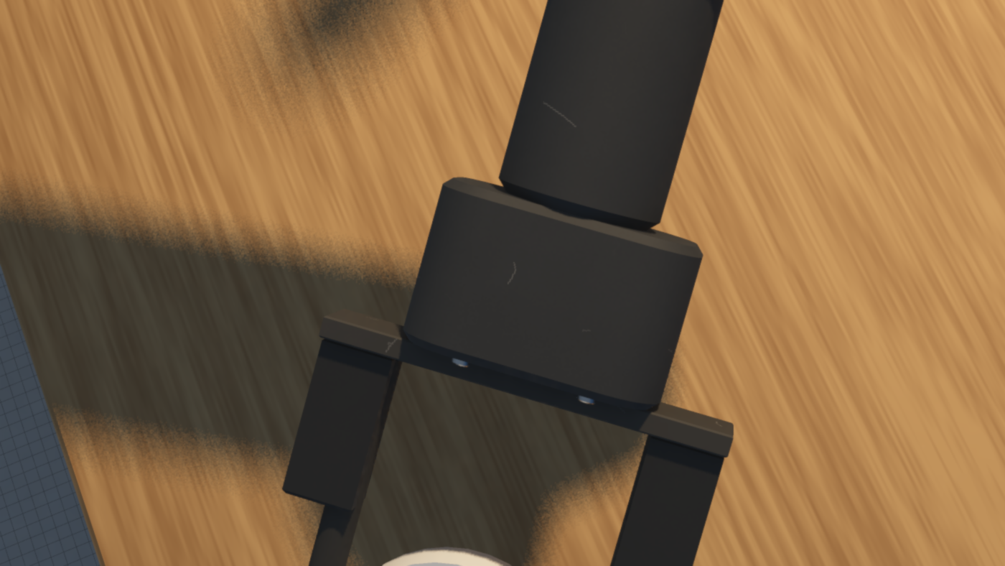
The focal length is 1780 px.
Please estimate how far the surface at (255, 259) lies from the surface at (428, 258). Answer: Approx. 175 millimetres
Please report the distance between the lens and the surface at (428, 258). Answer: Approx. 462 millimetres
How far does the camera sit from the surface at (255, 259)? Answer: Approx. 623 millimetres
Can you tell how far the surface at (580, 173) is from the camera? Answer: Approx. 449 millimetres
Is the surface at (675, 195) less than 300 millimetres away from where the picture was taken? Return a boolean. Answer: False
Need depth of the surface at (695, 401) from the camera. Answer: Approx. 599 millimetres
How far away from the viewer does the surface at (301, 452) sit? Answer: Approx. 477 millimetres
